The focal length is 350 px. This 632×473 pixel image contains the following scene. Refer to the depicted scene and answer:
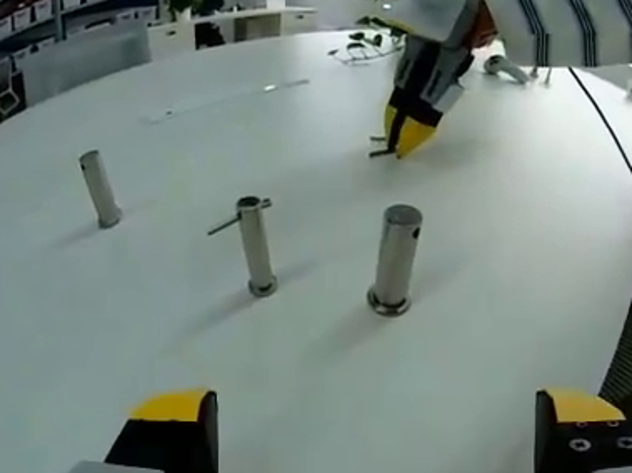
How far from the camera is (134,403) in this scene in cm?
15.6

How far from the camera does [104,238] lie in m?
0.260

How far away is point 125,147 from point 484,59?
42.22 inches

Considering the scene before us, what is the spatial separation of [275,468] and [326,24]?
399.9 centimetres

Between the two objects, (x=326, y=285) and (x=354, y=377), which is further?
(x=326, y=285)

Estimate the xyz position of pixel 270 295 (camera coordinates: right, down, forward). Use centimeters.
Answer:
(-2.8, 3.6, 21.6)

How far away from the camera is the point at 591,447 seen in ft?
0.186

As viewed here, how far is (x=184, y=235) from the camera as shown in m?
0.261

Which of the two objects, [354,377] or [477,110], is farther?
[477,110]

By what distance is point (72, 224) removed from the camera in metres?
0.278

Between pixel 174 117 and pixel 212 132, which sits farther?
pixel 174 117

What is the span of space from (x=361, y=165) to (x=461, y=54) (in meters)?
0.145

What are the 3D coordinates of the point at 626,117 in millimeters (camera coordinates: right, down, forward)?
(847, -349, 659)

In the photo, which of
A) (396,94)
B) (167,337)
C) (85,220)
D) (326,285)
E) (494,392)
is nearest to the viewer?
(494,392)

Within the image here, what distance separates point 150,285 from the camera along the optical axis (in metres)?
0.222

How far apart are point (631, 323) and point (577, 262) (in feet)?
0.292

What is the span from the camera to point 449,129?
1.398ft

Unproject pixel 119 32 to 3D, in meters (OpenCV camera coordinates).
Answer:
(-0.620, -0.604, 0.814)

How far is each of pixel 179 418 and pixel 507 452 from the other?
0.147 meters

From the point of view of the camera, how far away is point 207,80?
0.622m

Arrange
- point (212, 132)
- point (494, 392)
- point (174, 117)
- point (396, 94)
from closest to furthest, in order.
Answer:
point (494, 392) < point (396, 94) < point (212, 132) < point (174, 117)

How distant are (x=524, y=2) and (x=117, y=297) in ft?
1.268

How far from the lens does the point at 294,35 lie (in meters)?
1.106
